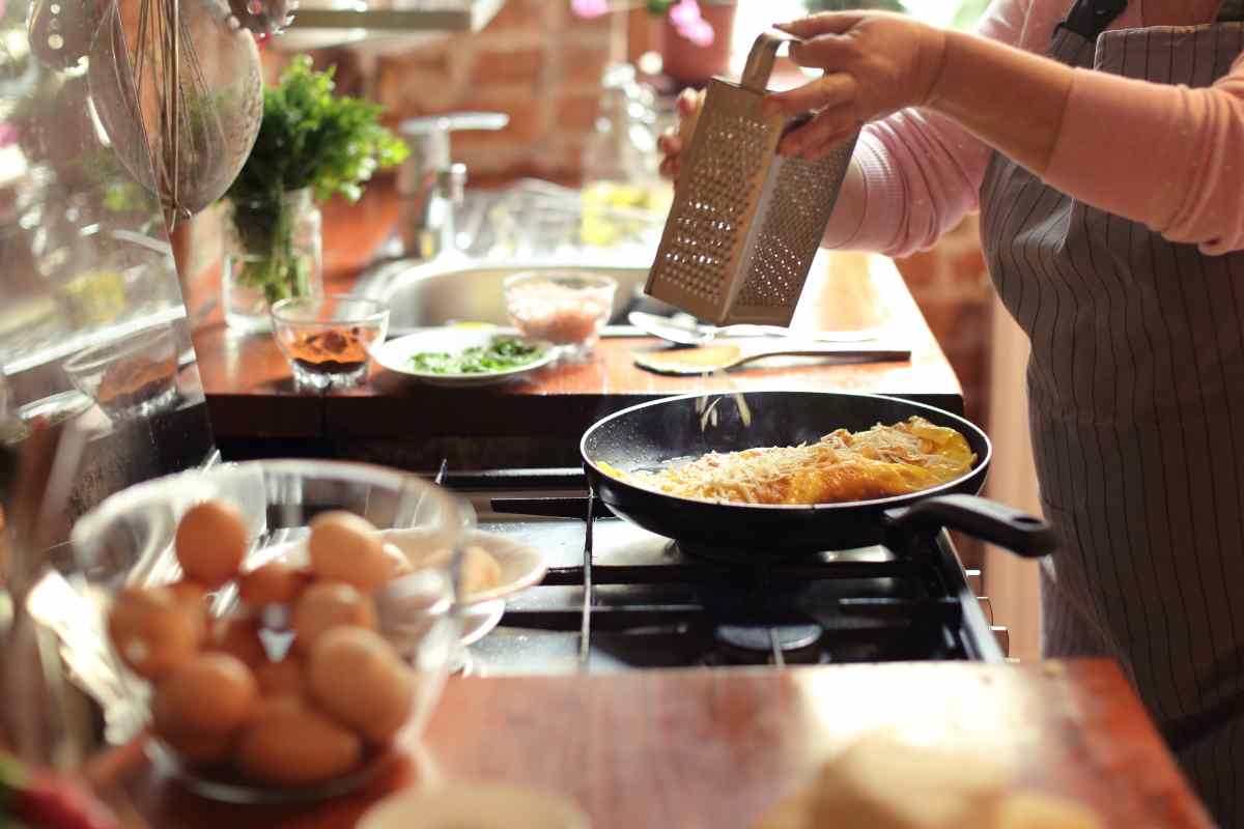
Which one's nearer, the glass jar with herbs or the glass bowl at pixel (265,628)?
The glass bowl
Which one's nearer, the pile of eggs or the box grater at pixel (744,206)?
The pile of eggs
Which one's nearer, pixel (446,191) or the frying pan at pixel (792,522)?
The frying pan at pixel (792,522)
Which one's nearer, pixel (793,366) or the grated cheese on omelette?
The grated cheese on omelette
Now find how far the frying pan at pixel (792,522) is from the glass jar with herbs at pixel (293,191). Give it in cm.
83 centimetres
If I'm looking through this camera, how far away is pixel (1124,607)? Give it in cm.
160 centimetres
